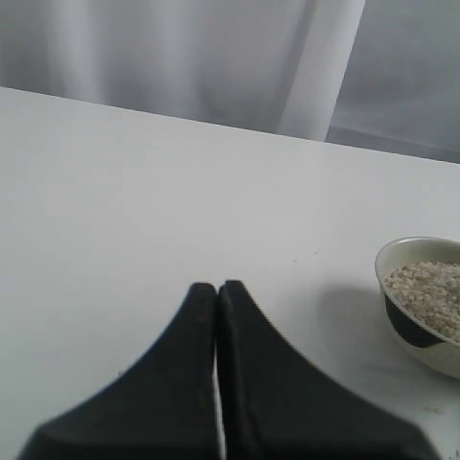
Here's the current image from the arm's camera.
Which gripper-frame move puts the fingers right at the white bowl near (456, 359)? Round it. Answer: right by 15 centimetres, down by 12 centimetres, forward by 15 centimetres
